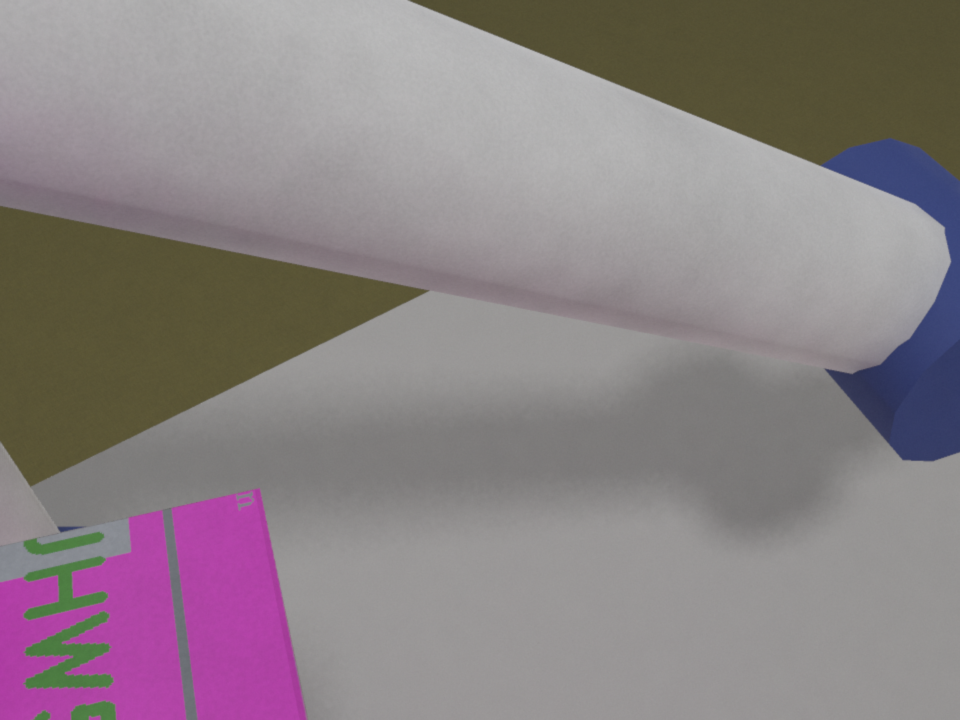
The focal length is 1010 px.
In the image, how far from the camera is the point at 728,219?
0.786 ft

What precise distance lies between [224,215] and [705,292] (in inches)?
4.75

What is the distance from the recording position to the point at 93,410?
161.5cm

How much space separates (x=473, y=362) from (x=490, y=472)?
8.1 cm

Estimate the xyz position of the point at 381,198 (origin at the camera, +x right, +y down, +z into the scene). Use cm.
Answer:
(-1.8, -3.0, 18.8)

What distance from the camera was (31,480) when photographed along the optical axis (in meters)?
1.515

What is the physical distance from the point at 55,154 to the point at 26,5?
0.023 m

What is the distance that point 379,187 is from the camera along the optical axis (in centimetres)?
18.6

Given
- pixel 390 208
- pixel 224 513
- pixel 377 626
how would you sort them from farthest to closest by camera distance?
1. pixel 377 626
2. pixel 390 208
3. pixel 224 513

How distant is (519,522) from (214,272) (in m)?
1.457

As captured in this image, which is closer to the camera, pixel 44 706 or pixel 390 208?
pixel 44 706

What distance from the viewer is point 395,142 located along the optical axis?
0.184m

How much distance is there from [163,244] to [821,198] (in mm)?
1788

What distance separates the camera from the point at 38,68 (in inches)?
5.85

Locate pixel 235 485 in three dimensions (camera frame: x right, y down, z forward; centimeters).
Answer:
(-12.6, 6.5, 52.2)

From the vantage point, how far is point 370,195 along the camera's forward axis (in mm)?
186

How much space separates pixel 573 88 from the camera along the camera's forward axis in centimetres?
21.5

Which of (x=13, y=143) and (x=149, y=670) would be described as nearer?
(x=149, y=670)

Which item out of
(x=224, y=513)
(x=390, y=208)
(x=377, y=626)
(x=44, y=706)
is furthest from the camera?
(x=377, y=626)

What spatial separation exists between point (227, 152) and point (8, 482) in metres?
0.110

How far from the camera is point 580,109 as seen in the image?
0.701 feet

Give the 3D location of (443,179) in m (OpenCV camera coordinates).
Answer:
(-0.007, -0.034, 0.192)
